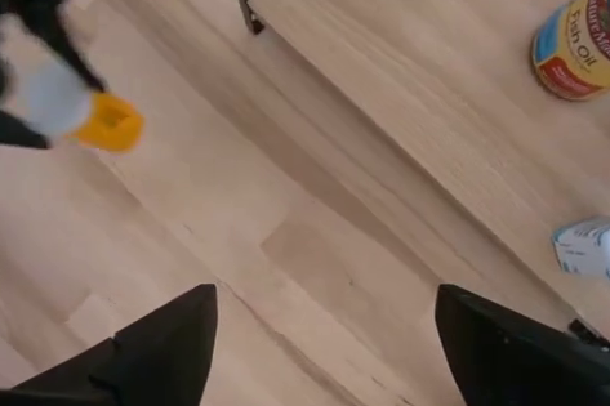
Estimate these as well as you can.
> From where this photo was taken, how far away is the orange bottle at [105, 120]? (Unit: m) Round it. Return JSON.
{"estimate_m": 0.27}
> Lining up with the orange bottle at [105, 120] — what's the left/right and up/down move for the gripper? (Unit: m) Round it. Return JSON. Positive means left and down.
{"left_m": 0.13, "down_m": -0.03}
